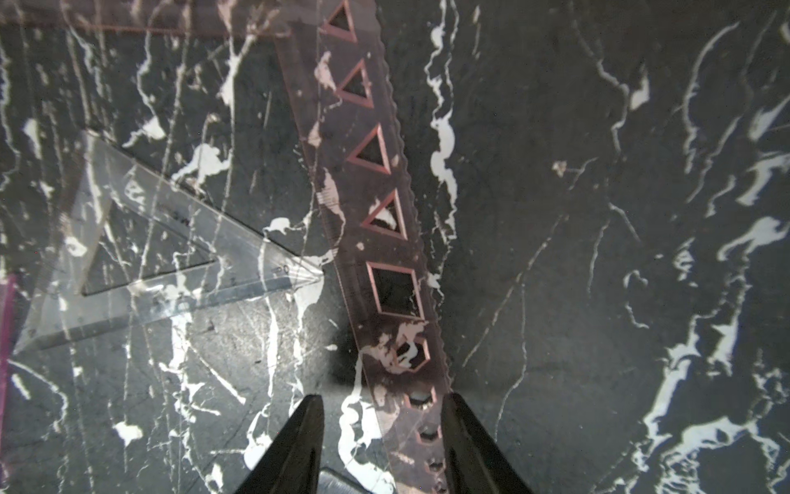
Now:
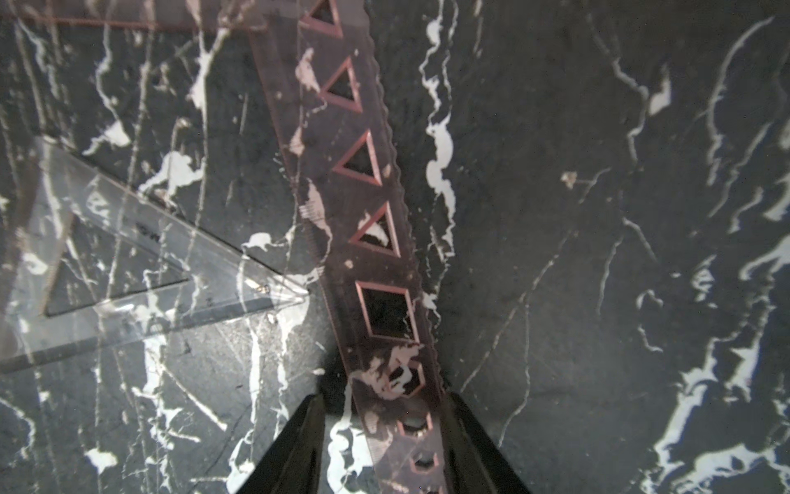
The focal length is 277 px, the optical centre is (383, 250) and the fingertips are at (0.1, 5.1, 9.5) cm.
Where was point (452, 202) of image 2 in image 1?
[454, 189]
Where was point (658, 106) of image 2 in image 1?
[638, 102]
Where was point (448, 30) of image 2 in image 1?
[450, 35]
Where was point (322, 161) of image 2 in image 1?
[337, 152]
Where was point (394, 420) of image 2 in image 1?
[401, 393]
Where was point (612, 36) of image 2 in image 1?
[595, 40]
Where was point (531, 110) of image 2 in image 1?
[524, 106]
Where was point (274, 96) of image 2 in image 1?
[295, 93]
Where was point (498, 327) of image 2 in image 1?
[497, 304]
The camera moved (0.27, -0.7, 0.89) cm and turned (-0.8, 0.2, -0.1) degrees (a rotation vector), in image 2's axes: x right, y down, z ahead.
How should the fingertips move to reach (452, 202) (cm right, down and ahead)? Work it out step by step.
Same point in image 1: (454, 189)
Lens distortion: small
Without the rotation = (454, 189) rotated by (0.8, -0.2, 0.1) degrees = (453, 185)
Disparity in y = 185 - 202 = -17 px
Pixels from centre = 185 - 250 = -65 px
Depth = (focal length * move down - pixels from centre * move ahead) / disparity = (277 * (-0.7) - (-65) * 0.89) / (-17) = (-193.9 - (-57.85)) / (-17) = -136.05 / (-17) = 8.0 cm
Right of the camera = (x - centre x) * depth / focal length = (452 - 383) * 8.0 / 277 = 2.0 cm
Down from the camera = (y - centre y) * depth / focal length = (202 - 250) * 8.0 / 277 = -1.4 cm
Offset = (right, down, depth) - fingertips = (2.0, -1.4, 8.0) - (0.1, 5.1, 9.5) = (1.9, -6.5, -1.5) cm
Between the fingers? no
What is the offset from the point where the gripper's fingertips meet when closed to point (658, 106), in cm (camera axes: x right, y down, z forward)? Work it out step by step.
Same point in image 1: (638, 102)
Lens distortion: small
Without the rotation = (638, 102) rotated by (0.8, -0.2, 0.1) degrees = (638, 98)
Disparity in x = 638 - 658 = -20 px
Pixels from centre = 638 - 383 = 255 px
Depth = (focal length * move right - pixels from centre * move ahead) / disparity = (277 * 0.27 - 255 * 0.89) / (-20) = (74.79 - 226.95) / (-20) = -152.16 / (-20) = 7.6 cm
Right of the camera ≈ 7.6 cm
Down from the camera ≈ -3.7 cm
Offset = (right, down, depth) - fingertips = (7.6, -3.7, 7.6) - (0.1, 5.1, 9.5) = (7.5, -8.8, -1.9) cm
Between the fingers? no
